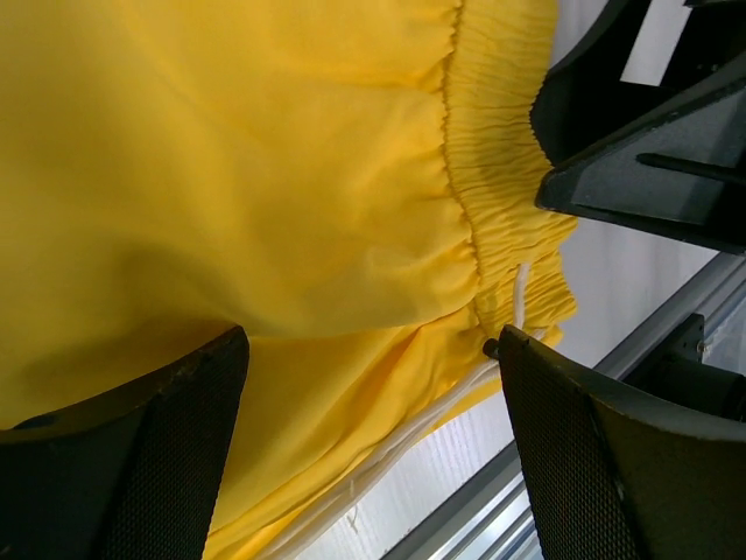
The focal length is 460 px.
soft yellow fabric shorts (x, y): (233, 175)
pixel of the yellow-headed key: no yellow-headed key in view
